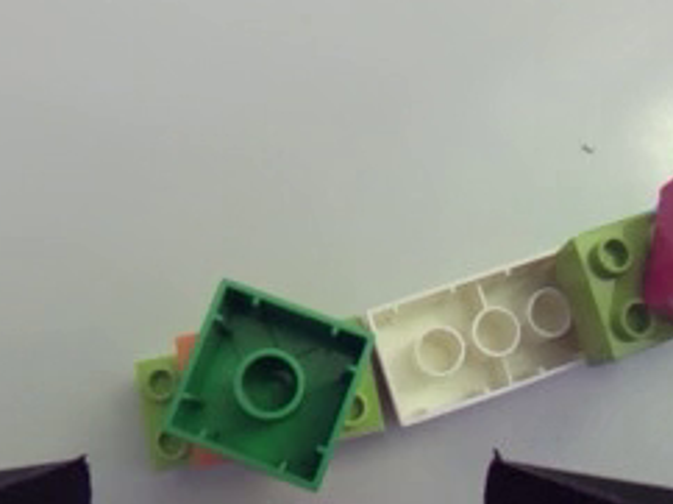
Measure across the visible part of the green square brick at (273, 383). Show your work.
Real span: about 3.2 cm
Edges: (246, 462), (300, 307)
Apparent span = sqrt((300 - 246)^2 + (462 - 307)^2) = 164 px
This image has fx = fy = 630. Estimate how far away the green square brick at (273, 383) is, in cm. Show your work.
Distance from the camera = focal length * real span / apparent span = 630 * 3.2 / 164 = 12.3 cm
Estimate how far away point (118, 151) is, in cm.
20.5
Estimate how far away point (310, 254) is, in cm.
19.0
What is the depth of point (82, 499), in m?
0.109
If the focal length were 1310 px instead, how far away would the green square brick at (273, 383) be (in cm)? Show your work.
Distance from the camera = focal length * real span / apparent span = 1310 * 3.2 / 164 = 25.6 cm
